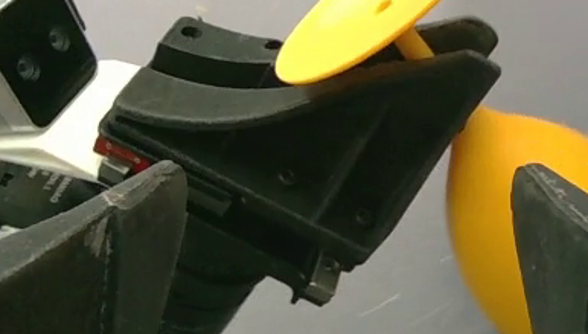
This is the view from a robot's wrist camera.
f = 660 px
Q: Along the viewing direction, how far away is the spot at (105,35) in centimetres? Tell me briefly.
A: Looks like 68 centimeters.
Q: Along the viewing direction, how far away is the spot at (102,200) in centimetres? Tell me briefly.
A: Looks like 12 centimeters.
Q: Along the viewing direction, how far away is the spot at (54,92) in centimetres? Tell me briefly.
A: Looks like 24 centimeters.
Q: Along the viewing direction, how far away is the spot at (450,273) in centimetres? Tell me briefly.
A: Looks like 88 centimeters.
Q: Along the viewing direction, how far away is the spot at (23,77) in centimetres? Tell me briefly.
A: Looks like 23 centimeters.
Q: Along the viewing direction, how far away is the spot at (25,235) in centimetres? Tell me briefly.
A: Looks like 11 centimeters.
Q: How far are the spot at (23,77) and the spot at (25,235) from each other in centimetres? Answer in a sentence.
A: They're about 14 centimeters apart.
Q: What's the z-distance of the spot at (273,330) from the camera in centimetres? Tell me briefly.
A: 83 centimeters.
